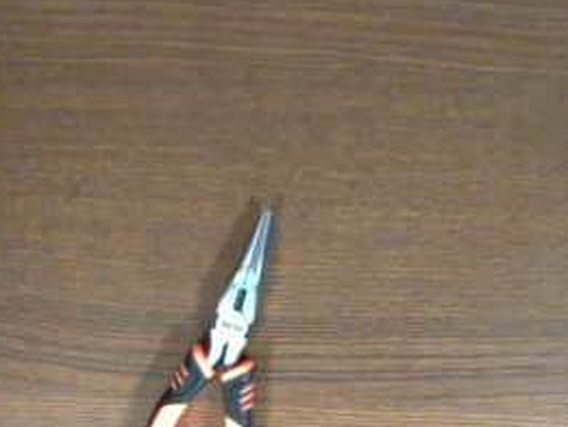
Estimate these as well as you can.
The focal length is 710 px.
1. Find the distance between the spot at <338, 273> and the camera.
36 centimeters
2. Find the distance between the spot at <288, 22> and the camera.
37 centimeters
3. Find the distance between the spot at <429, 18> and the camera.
37 centimeters
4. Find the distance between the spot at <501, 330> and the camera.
36 centimeters
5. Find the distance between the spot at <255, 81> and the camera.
37 centimeters
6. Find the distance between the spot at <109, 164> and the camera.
38 centimeters
